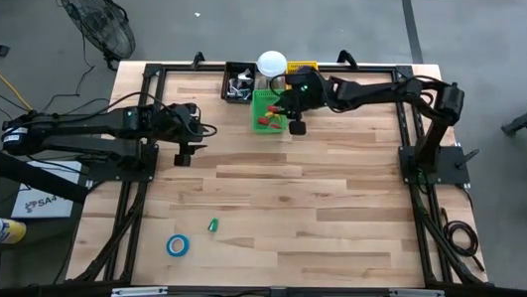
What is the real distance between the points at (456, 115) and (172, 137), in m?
0.691
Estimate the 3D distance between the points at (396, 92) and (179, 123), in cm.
52.2
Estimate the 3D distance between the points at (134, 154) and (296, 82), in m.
0.518
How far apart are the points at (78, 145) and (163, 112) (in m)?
0.263
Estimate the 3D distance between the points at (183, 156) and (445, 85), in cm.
68.5
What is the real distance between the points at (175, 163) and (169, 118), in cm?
17.9
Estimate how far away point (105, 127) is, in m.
0.744
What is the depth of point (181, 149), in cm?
89.6
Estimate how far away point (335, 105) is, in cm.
84.1
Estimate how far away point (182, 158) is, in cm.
87.7
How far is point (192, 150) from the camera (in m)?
0.906
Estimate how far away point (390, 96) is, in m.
0.747
